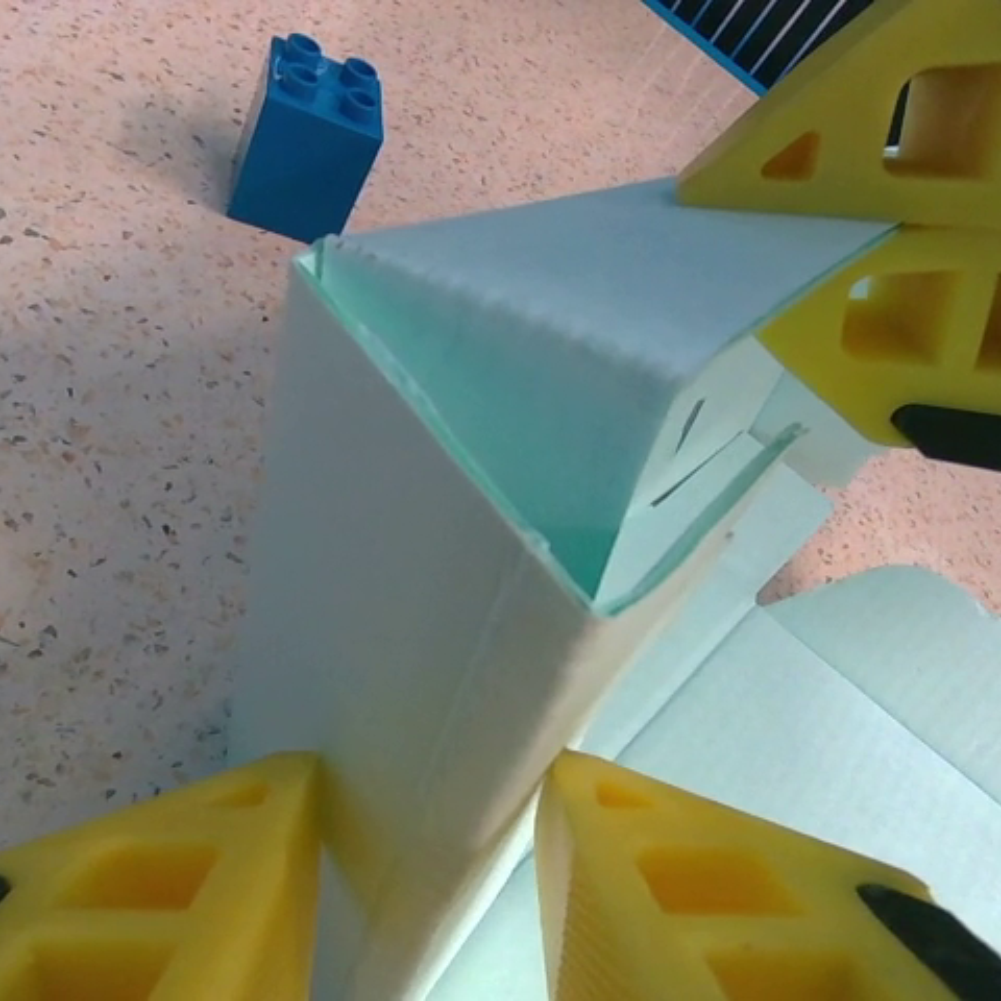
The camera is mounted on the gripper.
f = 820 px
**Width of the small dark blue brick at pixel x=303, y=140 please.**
1.3 in

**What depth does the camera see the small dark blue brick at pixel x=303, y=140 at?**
8.2 in

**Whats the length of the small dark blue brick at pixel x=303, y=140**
1.9 in

